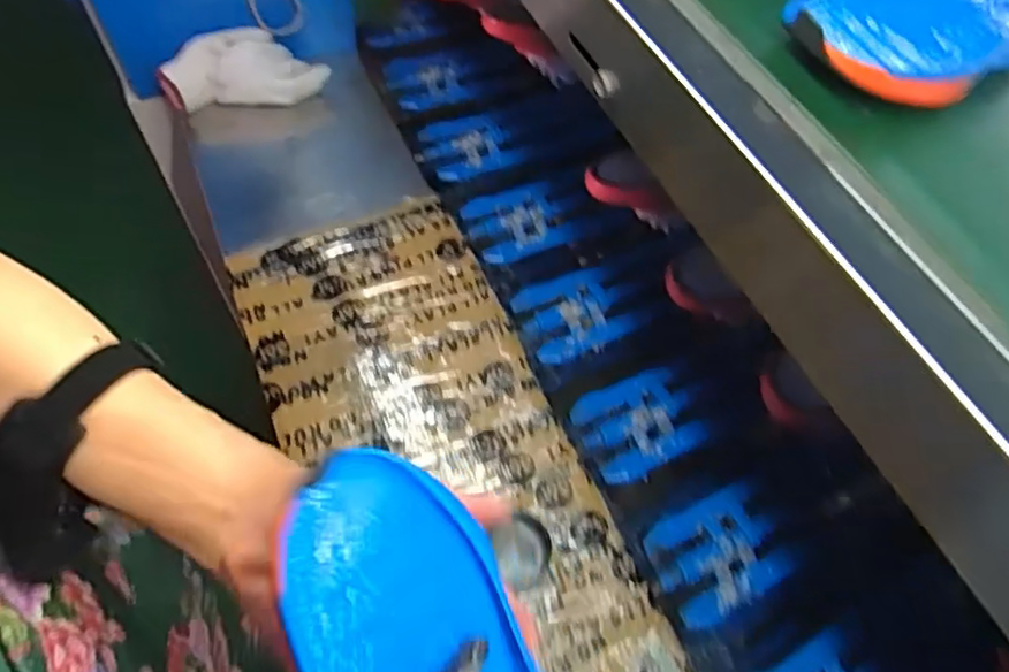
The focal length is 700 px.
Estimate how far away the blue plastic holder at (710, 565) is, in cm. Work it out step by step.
Endpoints: (654, 592), (793, 507)
Real size ≈ 15.4 cm
Apparent size = √((793 - 654)² + (592 - 507)²) = 163 px
Depth = focal length × real size / apparent size = 700 × 15.4 / 163 = 66.1 cm
